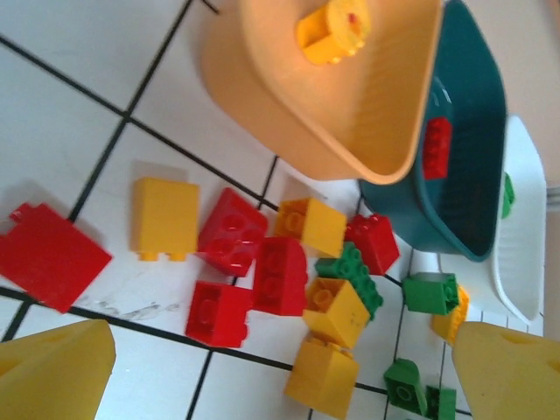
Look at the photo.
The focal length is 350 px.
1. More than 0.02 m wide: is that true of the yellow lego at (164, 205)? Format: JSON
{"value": true}
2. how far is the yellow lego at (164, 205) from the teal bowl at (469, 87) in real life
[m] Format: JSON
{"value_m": 0.403}
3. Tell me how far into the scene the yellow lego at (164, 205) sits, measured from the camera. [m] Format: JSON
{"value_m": 0.180}
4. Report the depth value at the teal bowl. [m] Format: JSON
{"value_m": 0.416}
